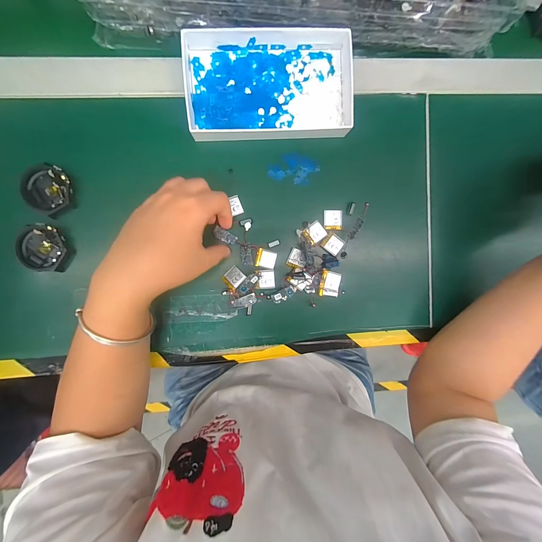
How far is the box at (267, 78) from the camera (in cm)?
28.5
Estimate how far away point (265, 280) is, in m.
0.300
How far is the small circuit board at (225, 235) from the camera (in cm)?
30.1
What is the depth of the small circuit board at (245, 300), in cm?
30.1
